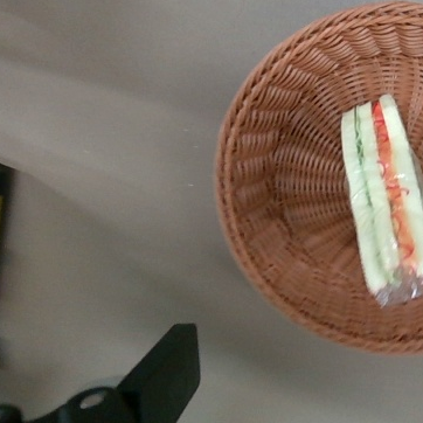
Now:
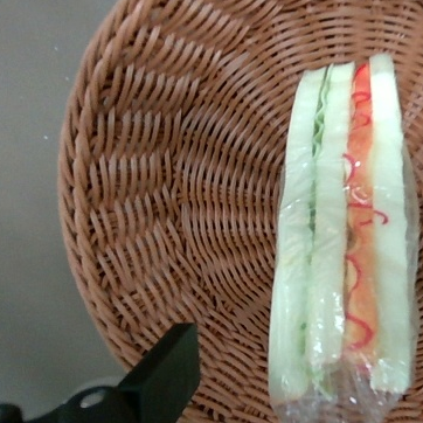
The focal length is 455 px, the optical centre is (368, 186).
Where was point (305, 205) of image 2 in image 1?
[364, 193]
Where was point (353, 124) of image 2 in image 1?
[379, 142]
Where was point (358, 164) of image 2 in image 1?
[386, 165]
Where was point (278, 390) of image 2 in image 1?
[373, 285]
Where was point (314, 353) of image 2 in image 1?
[386, 265]
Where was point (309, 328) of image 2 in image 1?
[381, 254]
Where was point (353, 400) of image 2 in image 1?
[409, 282]
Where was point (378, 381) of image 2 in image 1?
[420, 272]
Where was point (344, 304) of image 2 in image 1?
[395, 239]
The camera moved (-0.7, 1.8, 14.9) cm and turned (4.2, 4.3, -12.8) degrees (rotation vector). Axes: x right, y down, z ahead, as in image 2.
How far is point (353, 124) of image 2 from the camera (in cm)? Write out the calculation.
Match in image 1: (379, 142)
Lens distortion: small
With the camera's turn undone = (379, 142) rotated by (-4.2, -4.3, 12.8) degrees = (351, 175)
Shift in y = 175 − 124 = 51 px
Pixels from centre = 175 − 186 = -11 px
Depth = (focal length × move down − pixels from centre × move ahead) ÷ shift = (455 × 1.8 − (-11) × 14.9) ÷ 51 = (819 − (-163.9)) ÷ 51 = 982.9 ÷ 51 = 19.3 cm
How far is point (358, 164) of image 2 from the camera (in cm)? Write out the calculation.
Match in image 1: (386, 165)
Lens distortion: small
With the camera's turn undone = (386, 165) rotated by (-4.2, -4.3, 12.8) degrees = (353, 199)
Shift in y = 199 − 164 = 35 px
Pixels from centre = 199 − 186 = 13 px
Depth = (focal length × move down − pixels from centre × move ahead) ÷ shift = (455 × 1.8 − 13 × 14.9) ÷ 35 = (819 − 193.7) ÷ 35 = 625.3 ÷ 35 = 17.9 cm
